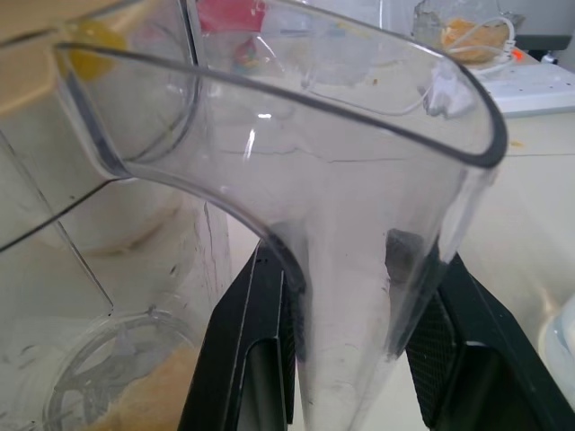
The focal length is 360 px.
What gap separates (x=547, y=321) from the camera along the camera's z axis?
0.716 feet

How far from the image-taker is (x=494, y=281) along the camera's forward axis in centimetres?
23.8

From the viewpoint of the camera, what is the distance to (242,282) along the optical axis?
0.227 feet

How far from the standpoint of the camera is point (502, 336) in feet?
0.202

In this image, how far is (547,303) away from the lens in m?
0.228

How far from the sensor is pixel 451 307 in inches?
2.52

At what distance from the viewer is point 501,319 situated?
6.5 centimetres

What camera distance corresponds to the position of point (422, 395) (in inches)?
2.83
